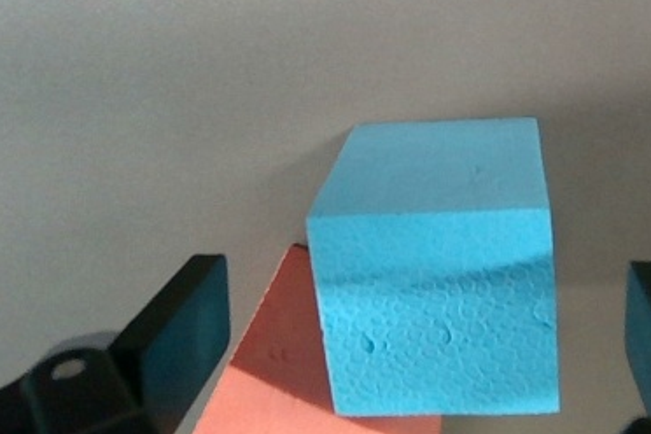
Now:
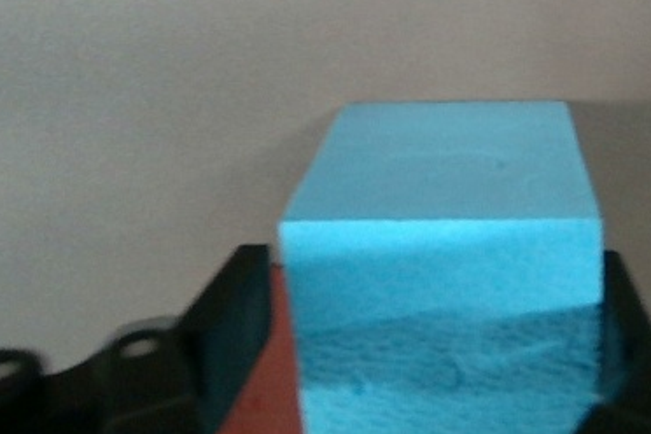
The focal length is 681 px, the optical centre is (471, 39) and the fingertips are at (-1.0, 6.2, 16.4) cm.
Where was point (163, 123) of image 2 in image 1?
[172, 135]
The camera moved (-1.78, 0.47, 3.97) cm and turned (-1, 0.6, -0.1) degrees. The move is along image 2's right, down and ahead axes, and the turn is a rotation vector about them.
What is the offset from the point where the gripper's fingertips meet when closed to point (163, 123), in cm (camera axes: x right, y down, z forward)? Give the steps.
In image 1: (172, 135)
Lens distortion: small
Without the rotation = (172, 135) rotated by (1, -0.6, 0.1) degrees = (164, 123)
Shift in x = 164 - 163 = 1 px, too small to triangulate
Depth by eye: about 18.6 cm
Right of the camera = (x - centre x) * depth / focal length = (163 - 471) * 18.6 / 681 = -8.4 cm
Down from the camera = (y - centre y) * depth / focal length = (123 - 39) * 18.6 / 681 = 2.3 cm
From the fingertips = (right, down, depth) - fingertips = (-8.4, 2.3, 18.6) - (-1.0, 6.2, 16.4) = (-7.4, -3.9, 2.2) cm
Between the fingers? no
